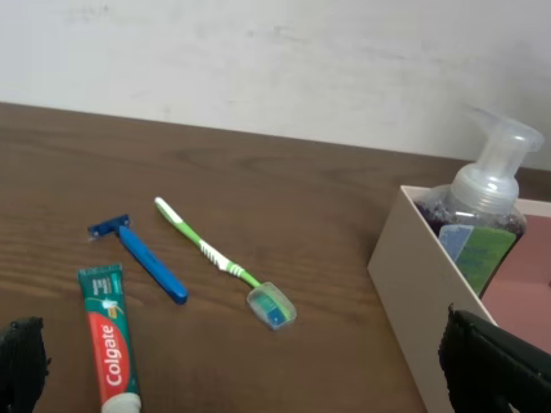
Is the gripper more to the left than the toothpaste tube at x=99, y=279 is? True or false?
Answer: False.
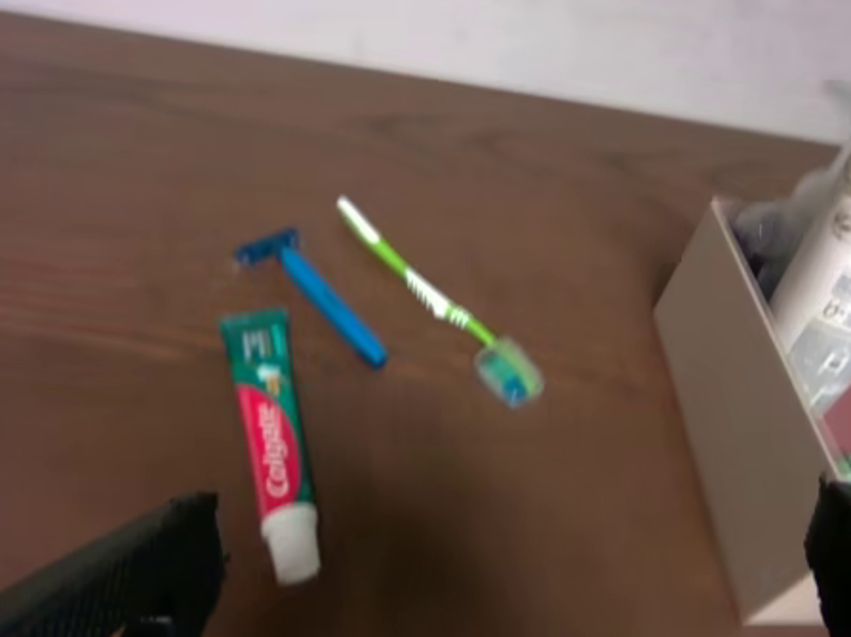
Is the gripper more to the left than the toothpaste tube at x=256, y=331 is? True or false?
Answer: False.
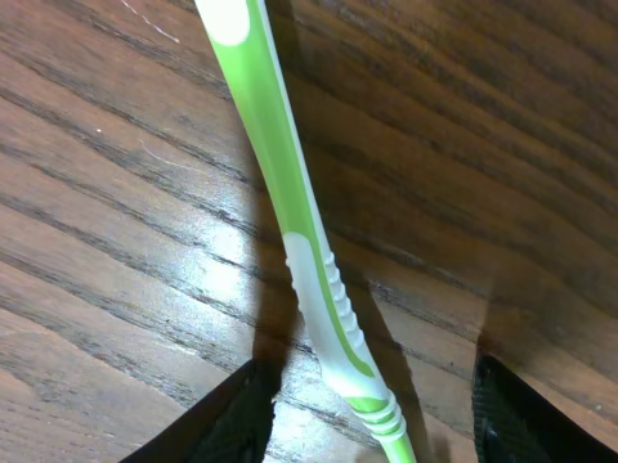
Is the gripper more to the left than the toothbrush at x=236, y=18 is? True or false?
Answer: False.
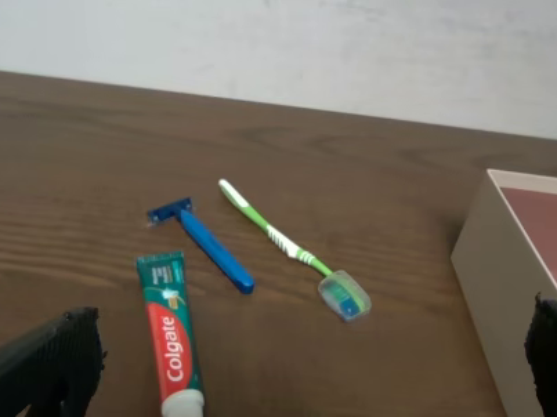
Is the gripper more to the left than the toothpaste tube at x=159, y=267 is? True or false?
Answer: False.
